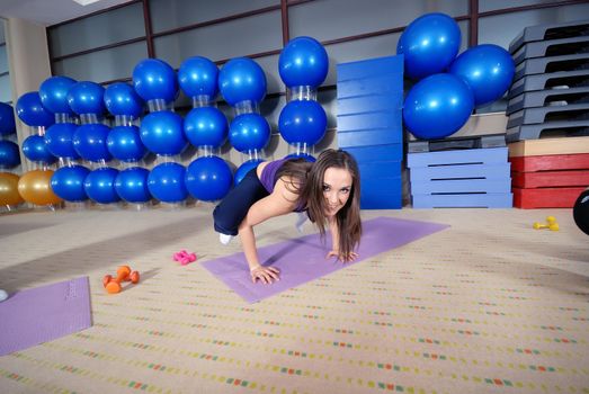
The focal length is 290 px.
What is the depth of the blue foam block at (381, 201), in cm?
228.1
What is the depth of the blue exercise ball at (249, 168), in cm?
247.5
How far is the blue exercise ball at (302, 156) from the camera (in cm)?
236.3
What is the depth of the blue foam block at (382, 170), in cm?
224.8
